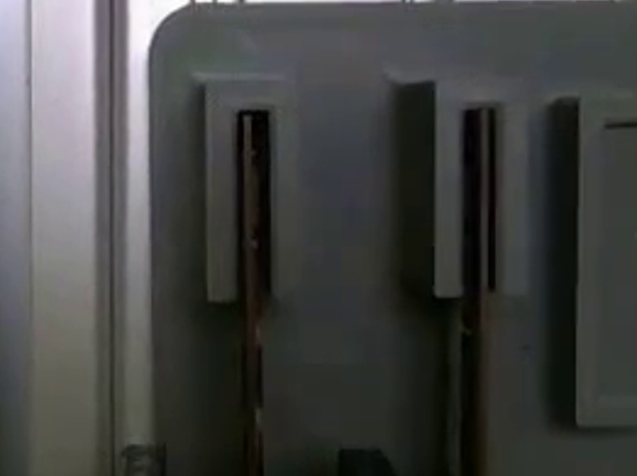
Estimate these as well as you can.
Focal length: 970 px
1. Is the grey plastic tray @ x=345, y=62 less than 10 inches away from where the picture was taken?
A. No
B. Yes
B
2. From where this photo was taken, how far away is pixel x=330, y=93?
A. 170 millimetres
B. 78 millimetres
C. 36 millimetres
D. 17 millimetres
A
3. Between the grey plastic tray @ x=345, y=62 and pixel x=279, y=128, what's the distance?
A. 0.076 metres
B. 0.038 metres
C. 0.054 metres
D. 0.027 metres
D
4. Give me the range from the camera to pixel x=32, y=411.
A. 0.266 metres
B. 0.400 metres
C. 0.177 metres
C
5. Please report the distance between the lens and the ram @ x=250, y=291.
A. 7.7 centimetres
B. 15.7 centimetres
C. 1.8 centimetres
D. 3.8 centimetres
B
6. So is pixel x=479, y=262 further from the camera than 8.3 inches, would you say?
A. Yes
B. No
B
